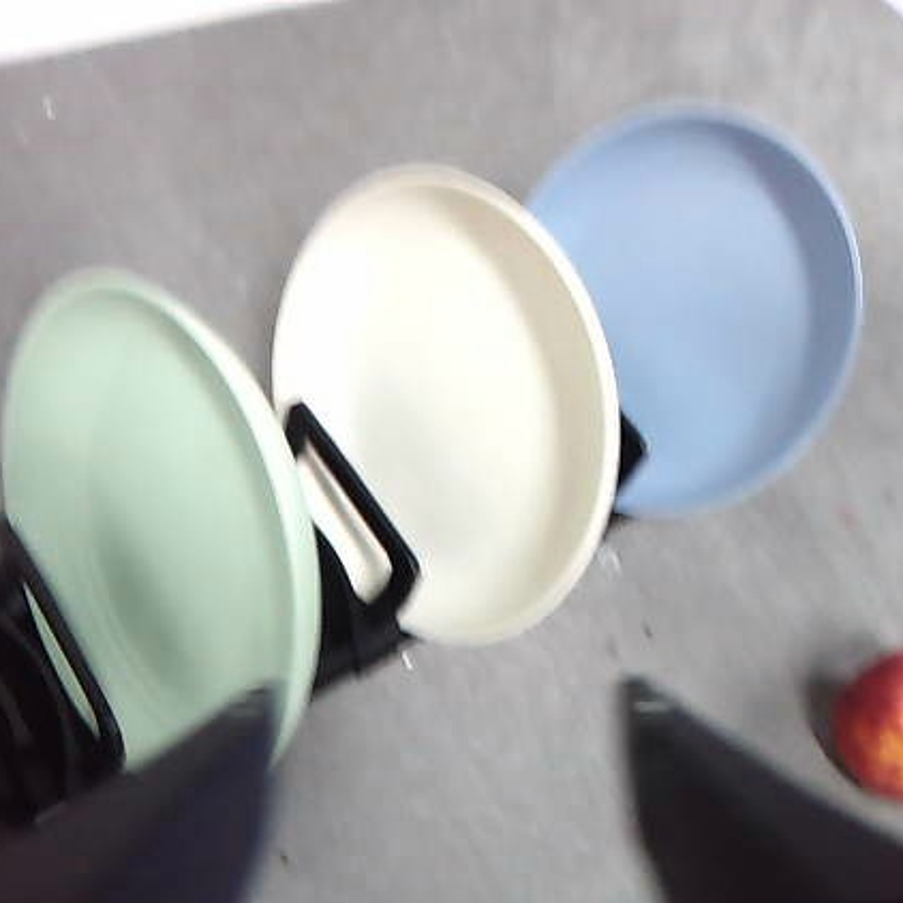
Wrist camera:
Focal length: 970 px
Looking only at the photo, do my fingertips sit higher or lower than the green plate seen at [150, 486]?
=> Lower
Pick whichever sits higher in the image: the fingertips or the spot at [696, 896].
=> The fingertips
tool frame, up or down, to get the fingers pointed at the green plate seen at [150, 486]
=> Down
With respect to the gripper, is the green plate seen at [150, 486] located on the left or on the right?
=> Left
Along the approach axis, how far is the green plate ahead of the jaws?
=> 26.1 centimetres
